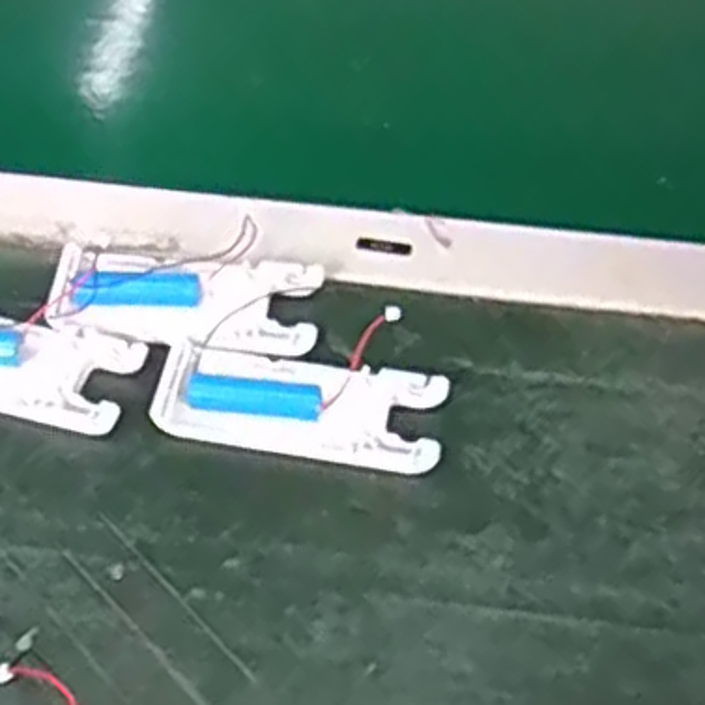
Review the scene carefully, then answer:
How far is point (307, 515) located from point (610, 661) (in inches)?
4.45

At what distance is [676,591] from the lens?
38.6 centimetres

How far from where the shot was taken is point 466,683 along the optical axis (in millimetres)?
362

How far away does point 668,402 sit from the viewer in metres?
0.436

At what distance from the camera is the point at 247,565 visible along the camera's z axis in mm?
385

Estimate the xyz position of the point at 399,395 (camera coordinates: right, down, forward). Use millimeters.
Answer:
(18, 16, 423)

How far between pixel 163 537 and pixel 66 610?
0.041m

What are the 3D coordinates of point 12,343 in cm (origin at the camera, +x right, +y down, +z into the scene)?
(-13.1, -0.4, 42.7)

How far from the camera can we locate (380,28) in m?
0.799

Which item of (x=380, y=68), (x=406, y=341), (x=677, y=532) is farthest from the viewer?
(x=380, y=68)

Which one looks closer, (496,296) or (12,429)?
(12,429)

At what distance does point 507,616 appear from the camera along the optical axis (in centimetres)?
37.8

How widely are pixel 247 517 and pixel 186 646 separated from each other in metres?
0.052

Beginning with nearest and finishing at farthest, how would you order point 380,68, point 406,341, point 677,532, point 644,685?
point 644,685 < point 677,532 < point 406,341 < point 380,68

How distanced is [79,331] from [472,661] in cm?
19.2

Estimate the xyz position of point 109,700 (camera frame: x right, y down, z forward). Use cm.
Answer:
(-7.7, 11.0, 35.2)

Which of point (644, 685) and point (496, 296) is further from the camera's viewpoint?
point (496, 296)

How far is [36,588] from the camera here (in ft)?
1.229

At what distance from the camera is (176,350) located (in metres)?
0.426

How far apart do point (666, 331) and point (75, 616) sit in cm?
25.5

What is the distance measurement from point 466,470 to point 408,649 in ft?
0.239

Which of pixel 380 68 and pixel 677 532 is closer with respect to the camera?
pixel 677 532

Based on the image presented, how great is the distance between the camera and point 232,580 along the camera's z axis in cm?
38.1
